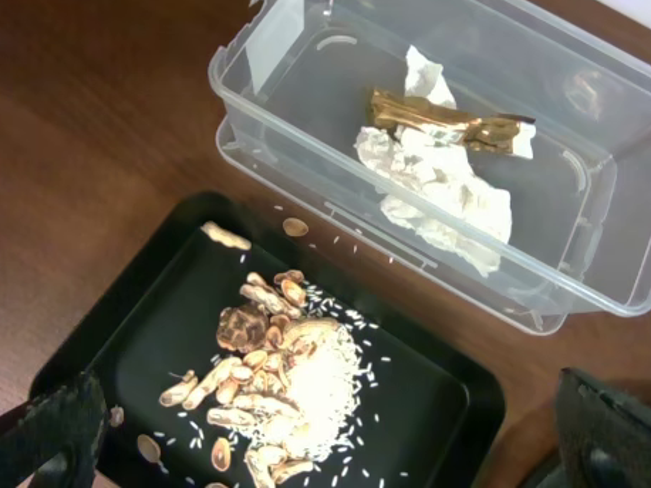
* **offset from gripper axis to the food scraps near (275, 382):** 4 cm to the left; 17 cm down
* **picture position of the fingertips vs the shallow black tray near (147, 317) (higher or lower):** lower
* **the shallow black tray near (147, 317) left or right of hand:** left
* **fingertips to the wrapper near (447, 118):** 31 cm
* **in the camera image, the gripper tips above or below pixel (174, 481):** above
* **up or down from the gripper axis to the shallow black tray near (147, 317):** down
